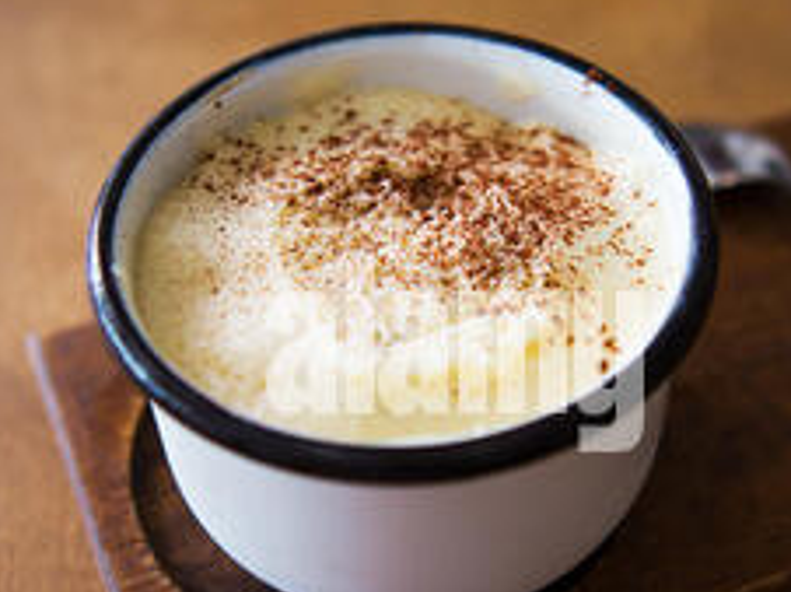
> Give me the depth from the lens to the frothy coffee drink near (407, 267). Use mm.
Relative to the camera, the frothy coffee drink near (407, 267) sits at a depth of 306 millimeters.
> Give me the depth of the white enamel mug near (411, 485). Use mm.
Relative to the camera, the white enamel mug near (411, 485) sits at a depth of 272 millimeters.
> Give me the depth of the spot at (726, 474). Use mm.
Relative to the camera, the spot at (726, 474) sits at a depth of 331 millimeters.
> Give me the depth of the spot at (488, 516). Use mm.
Relative to the camera, the spot at (488, 516) sits at a depth of 283 millimeters.
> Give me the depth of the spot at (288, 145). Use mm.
Relative to the camera, the spot at (288, 145) sits at a depth of 330 millimeters.
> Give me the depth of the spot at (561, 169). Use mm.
Relative to the camera, the spot at (561, 169) sits at a depth of 324 millimeters.
